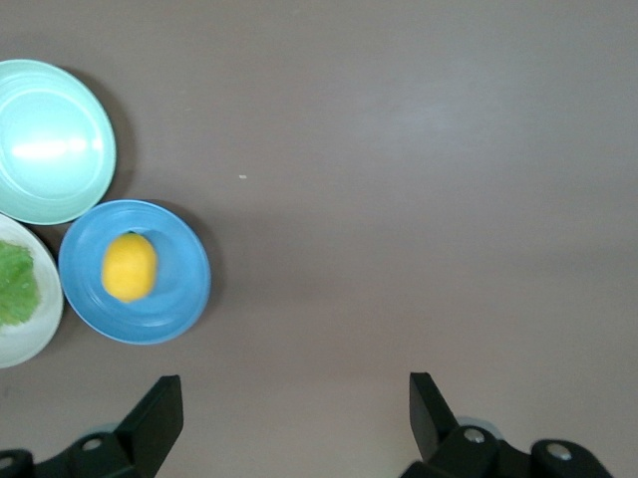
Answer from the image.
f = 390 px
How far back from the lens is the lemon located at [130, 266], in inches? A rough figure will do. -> Roughly 18 in.
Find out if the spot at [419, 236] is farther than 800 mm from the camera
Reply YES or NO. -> NO
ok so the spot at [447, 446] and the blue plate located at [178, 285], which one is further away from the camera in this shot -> The blue plate located at [178, 285] is the farther one.
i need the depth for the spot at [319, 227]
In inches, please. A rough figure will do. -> About 20 in from the camera.
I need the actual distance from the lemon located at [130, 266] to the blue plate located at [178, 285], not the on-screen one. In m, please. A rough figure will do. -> approx 0.07 m
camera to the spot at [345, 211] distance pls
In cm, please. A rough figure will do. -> Roughly 51 cm.
